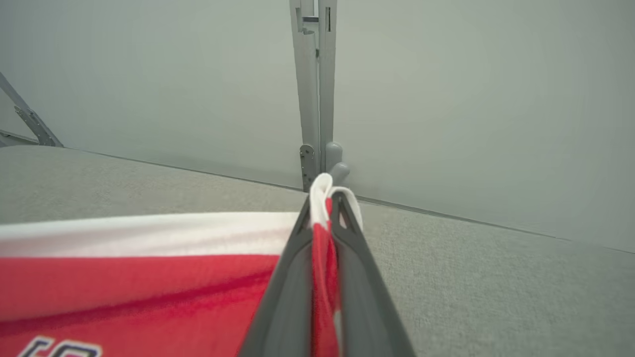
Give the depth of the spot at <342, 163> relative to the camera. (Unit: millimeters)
Approximately 589 millimeters.

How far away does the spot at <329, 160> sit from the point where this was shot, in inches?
Approximately 23.6 inches.

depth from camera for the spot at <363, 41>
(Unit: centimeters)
Approximately 41.0 centimeters.

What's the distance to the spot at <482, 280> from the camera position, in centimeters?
Approximately 21.4 centimeters.

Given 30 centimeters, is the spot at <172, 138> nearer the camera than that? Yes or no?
No.

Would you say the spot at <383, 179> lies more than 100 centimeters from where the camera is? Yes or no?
No.

